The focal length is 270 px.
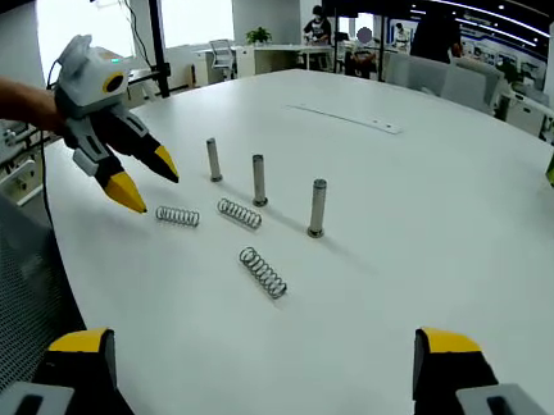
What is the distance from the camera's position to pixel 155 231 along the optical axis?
0.270 metres

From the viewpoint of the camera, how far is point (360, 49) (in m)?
3.508

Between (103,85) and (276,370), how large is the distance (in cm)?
28.9

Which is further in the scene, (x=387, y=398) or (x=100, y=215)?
(x=100, y=215)

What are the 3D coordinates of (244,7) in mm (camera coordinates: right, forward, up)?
(-611, 4301, 4019)

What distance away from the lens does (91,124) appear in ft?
0.772

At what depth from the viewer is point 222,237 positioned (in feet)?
0.864

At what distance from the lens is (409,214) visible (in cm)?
28.6

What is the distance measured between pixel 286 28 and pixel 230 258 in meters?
6.451

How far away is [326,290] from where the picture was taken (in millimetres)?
210

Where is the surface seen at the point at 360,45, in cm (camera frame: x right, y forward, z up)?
(131.1, 347.4, 248.1)

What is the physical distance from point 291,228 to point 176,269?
12.0 cm

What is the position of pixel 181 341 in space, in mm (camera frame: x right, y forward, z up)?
(-69, 171, -98)

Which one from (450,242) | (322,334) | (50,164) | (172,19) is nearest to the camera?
(322,334)

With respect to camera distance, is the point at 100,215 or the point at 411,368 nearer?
the point at 411,368

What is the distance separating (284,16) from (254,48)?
268.5 cm

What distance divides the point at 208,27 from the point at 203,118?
4.804 meters

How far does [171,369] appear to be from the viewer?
15.2 cm

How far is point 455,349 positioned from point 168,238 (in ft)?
0.848

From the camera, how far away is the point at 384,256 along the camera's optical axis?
0.777ft

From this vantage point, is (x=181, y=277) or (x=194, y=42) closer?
(x=181, y=277)

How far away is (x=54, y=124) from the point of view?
213 mm

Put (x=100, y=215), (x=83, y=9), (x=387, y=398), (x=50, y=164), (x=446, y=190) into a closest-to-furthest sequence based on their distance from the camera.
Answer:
(x=387, y=398) → (x=100, y=215) → (x=446, y=190) → (x=50, y=164) → (x=83, y=9)
